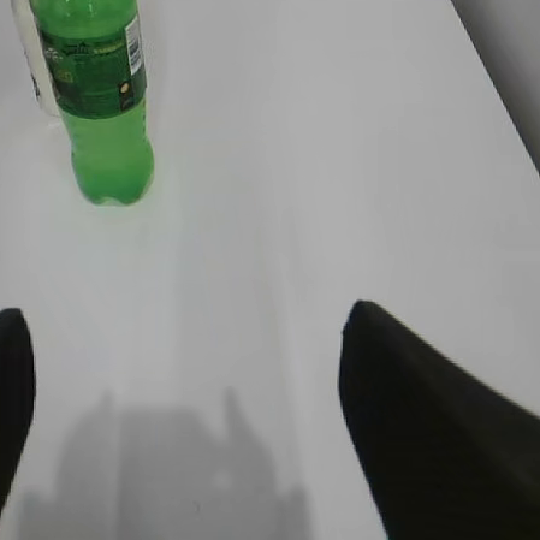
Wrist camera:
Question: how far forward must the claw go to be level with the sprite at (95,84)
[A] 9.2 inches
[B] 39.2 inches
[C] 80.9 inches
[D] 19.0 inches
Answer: A

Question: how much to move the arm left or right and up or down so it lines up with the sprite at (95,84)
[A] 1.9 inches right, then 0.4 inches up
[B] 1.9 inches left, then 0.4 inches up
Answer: B

